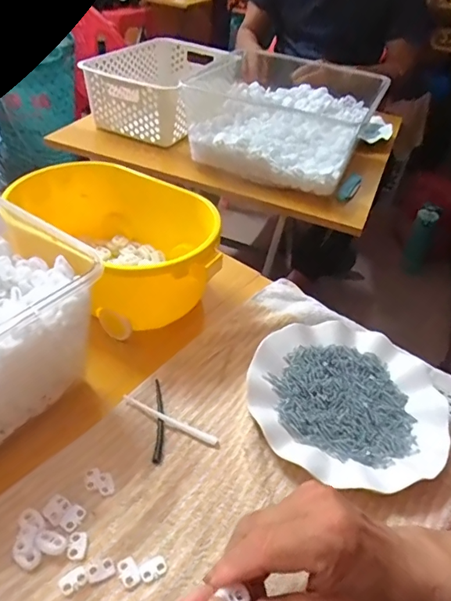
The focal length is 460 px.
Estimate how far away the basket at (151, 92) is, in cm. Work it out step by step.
Edges: (79, 62), (212, 61)
Actual span across the line of sight ≈ 27.0 cm
Span in the image = √((212 - 79)² + (62 - 61)²) = 133 px
Depth = focal length · actual span / span in the image = 460 · 27.0 / 133 = 93.4 cm
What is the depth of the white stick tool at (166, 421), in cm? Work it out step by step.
Edges: (124, 399), (219, 445)
Actual span across the line of sight ≈ 9.6 cm
Span in the image = √((219 - 124)² + (445 - 399)²) = 106 px
Depth = focal length · actual span / span in the image = 460 · 9.6 / 106 = 41.7 cm
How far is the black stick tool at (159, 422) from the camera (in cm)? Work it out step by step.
Edges: (158, 380), (155, 465)
Actual span across the line of sight ≈ 7.7 cm
Span in the image = √((158 - 155)² + (465 - 380)²) = 85 px
Depth = focal length · actual span / span in the image = 460 · 7.7 / 85 = 41.7 cm
